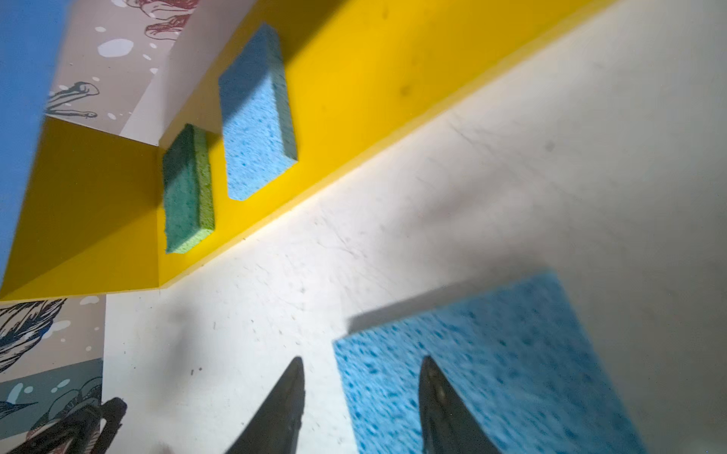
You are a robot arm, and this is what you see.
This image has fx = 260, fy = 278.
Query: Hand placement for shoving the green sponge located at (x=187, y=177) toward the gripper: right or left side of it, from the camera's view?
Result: left
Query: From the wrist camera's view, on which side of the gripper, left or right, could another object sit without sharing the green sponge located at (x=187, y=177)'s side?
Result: right
